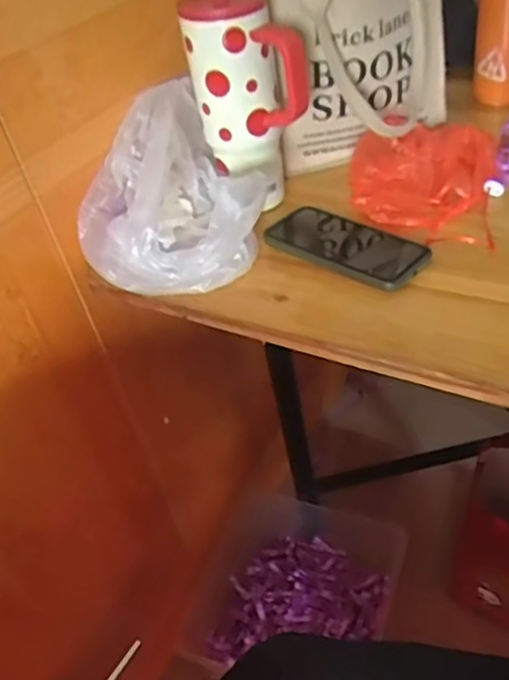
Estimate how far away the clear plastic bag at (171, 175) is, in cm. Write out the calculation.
Opposite edges: (175, 78), (175, 294)
Physical size ≈ 21.6 cm
Size in pixels = 294 - 78 = 216 px
Focal length ≈ 640 px
Distance from the camera = focal length · physical size / size in pixels = 640 · 21.6 / 216 = 64.0 cm
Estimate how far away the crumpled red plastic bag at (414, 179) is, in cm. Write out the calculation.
Opposite edges: (349, 171), (496, 171)
Physical size ≈ 16.1 cm
Size in pixels = 496 - 349 = 147 px
Distance from the camera = focal length · physical size / size in pixels = 640 · 16.1 / 147 = 70.1 cm
